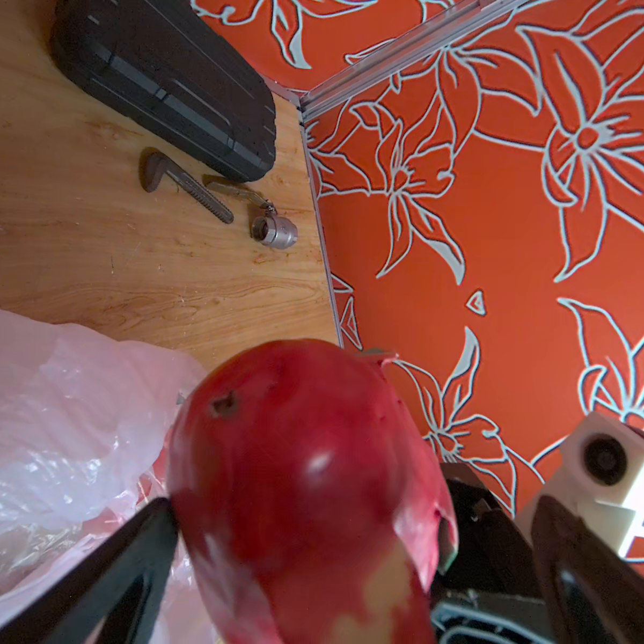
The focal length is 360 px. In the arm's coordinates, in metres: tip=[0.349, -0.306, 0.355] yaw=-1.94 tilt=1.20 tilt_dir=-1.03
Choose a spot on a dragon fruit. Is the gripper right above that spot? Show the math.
Dragon fruit: at (309, 488)
Going straight down, the gripper lands at: (348, 518)
Error right in the picture ≈ -0.023 m
Error up in the picture ≈ 0.008 m
Picture right, in the arm's axes = (cos(yaw), sin(yaw)) = (cos(-1.94), sin(-1.94)) = (-0.361, -0.933)
Picture up, in the arm's axes = (-sin(yaw), cos(yaw)) = (0.933, -0.361)
Move = error right * picture right + error up * picture up = -0.023 * (-0.361, -0.933) + 0.008 * (0.933, -0.361) = (0.016, 0.019) m
Goal = tip + move = (0.349, -0.306) + (0.016, 0.019) = (0.365, -0.287) m
Distance to move = sqrt(0.016^2 + 0.019^2) = 0.025 m
Lined up (within 0.02 m)? 0.025 >= 0.02, so no
